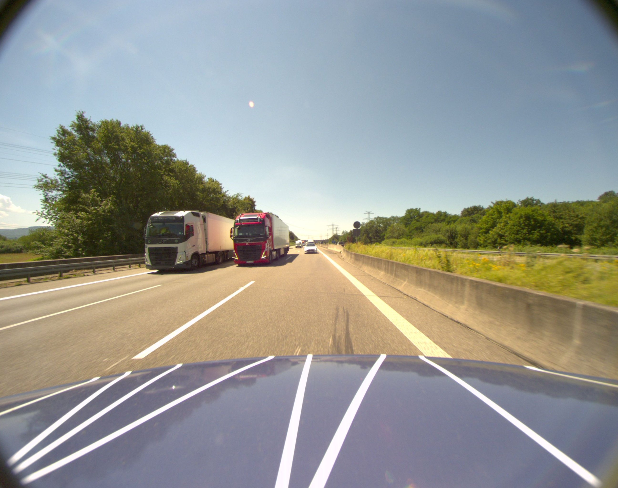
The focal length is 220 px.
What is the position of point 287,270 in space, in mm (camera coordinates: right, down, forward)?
(-1385, 1443, 12995)

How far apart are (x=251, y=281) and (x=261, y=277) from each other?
82 cm

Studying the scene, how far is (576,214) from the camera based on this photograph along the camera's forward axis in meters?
38.7

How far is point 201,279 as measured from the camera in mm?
10656

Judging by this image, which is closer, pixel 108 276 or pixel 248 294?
pixel 248 294

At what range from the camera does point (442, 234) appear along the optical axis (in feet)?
218

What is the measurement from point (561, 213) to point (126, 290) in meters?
63.1

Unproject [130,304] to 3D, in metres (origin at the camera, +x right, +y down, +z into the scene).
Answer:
(-5.32, 1.72, 6.43)

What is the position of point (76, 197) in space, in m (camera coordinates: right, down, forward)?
(-23.10, -4.82, 21.41)

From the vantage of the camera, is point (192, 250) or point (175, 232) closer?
point (192, 250)

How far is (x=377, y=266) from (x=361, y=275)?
5.01 feet

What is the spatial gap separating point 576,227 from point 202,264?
59.9 meters

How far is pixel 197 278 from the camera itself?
11.1m

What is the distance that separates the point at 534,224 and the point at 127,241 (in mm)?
60604

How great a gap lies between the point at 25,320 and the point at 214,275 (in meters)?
6.91

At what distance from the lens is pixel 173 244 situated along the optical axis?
1279 cm

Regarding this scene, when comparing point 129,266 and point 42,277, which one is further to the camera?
point 129,266

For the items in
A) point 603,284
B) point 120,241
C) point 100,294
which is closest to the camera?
point 603,284

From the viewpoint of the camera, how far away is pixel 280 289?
7.72 metres

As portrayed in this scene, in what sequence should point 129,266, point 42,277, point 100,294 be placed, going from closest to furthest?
point 100,294
point 42,277
point 129,266

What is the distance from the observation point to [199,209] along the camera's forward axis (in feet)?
107

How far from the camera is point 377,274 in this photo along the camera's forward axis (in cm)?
889

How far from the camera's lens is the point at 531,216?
3880 cm
